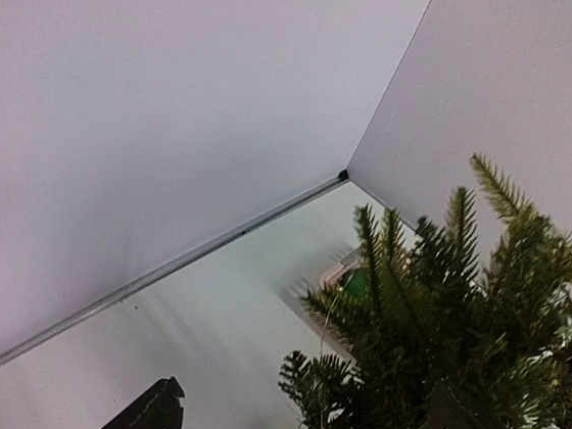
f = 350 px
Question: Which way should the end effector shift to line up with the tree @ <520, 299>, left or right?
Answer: right

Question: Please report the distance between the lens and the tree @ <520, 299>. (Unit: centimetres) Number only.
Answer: 16.1

